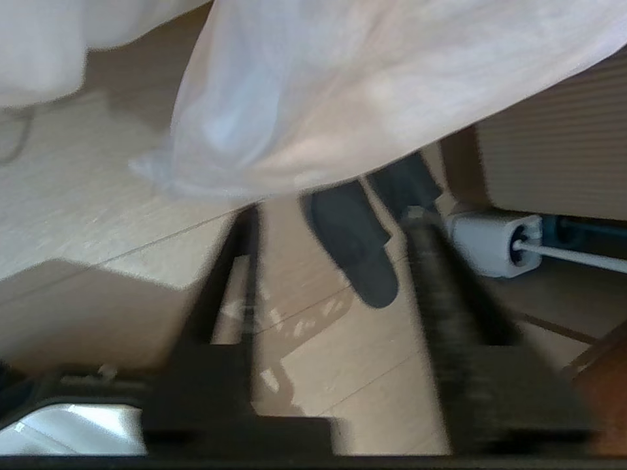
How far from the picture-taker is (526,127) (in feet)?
2.24

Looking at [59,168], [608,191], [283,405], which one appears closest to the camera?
[59,168]

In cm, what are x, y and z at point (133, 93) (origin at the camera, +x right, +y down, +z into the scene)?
(-23.3, -18.4, 54.2)

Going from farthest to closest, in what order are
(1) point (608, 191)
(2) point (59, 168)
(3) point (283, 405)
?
(3) point (283, 405)
(1) point (608, 191)
(2) point (59, 168)

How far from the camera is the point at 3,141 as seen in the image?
48.9 cm

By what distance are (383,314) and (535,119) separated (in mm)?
446

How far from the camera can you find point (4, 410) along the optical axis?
0.35m

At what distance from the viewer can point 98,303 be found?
1.901ft

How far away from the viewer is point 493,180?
0.79 meters

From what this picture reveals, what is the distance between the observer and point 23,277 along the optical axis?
0.52 metres

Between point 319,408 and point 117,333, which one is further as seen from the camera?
point 319,408

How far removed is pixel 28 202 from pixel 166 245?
7.04 inches

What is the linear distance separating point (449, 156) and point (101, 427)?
751mm

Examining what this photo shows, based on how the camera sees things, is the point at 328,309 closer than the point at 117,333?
No

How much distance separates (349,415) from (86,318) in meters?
0.55

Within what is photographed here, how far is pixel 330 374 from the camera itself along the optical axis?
0.82 m

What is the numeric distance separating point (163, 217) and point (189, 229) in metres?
0.04

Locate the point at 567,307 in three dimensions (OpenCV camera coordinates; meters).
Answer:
(0.424, 0.122, 0.704)

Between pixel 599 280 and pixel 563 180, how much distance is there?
0.656ft

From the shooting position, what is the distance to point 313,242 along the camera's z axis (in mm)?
747

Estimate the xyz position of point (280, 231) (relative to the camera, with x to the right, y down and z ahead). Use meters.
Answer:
(-0.055, -0.006, 0.706)

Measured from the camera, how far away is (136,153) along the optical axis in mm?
557

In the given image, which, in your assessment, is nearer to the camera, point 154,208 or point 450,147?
point 154,208
